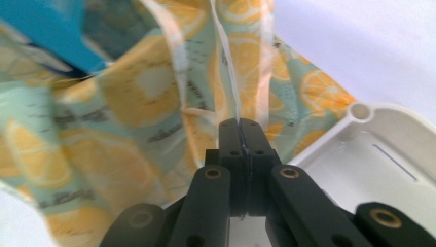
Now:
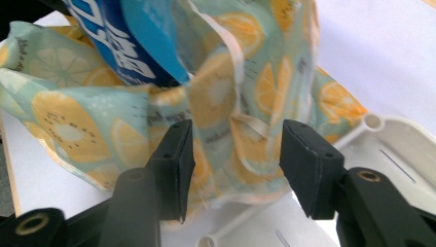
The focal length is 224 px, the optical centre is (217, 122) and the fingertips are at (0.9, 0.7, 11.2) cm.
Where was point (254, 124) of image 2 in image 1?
[210, 117]
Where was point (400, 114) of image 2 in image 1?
[394, 102]
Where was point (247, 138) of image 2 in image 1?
[202, 134]
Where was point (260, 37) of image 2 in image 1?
[204, 12]
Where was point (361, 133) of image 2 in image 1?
[348, 126]
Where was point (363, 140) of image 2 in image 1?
[353, 134]
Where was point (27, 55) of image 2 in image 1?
out of view
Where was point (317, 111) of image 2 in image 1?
[298, 104]
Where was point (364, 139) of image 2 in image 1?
[354, 133]
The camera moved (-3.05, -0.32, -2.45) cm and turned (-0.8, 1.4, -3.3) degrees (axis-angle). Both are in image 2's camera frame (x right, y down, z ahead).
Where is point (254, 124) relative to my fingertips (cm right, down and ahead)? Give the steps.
Match in image 1: (210, 117)
Lens distortion: small
With the camera's turn undone = (210, 117) rotated by (0.8, -1.4, 3.3) degrees = (205, 113)
Shift in x = 205 - 254 = -49 px
Pixels from centre = 205 - 217 = -12 px
Depth = (focal length * move right - pixels from centre * move ahead) / shift = (224 * (-3.05) - (-12) * (-2.45)) / (-49) = (-683.2 - 29.4) / (-49) = -712.6 / (-49) = 14.5 cm
Right of the camera = (x - centre x) * depth / focal length = (254 - 217) * 14.5 / 224 = 2.4 cm
Down from the camera = (y - centre y) * depth / focal length = (124 - 122) * 14.5 / 224 = 0.1 cm
From the fingertips = (right, down, depth) - fingertips = (2.4, 0.1, 14.5) - (0.9, 0.7, 11.2) = (1.5, -0.6, 3.3) cm
Between the fingers? no
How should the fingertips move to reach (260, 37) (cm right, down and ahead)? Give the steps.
Match in image 1: (204, 12)
Lens distortion: small
With the camera's turn undone = (204, 12) rotated by (0.8, -1.4, 3.3) degrees = (205, 7)
Shift in x = 205 - 260 = -55 px
Pixels from centre = 205 - 217 = -12 px
Depth = (focal length * move right - pixels from centre * move ahead) / shift = (224 * (-3.05) - (-12) * (-2.45)) / (-55) = (-683.2 - 29.4) / (-55) = -712.6 / (-55) = 13.0 cm
Right of the camera = (x - centre x) * depth / focal length = (260 - 217) * 13.0 / 224 = 2.5 cm
Down from the camera = (y - centre y) * depth / focal length = (37 - 122) * 13.0 / 224 = -4.9 cm
From the fingertips = (right, down, depth) - fingertips = (2.5, -4.9, 13.0) - (0.9, 0.7, 11.2) = (1.6, -5.6, 1.8) cm
Between the fingers? no
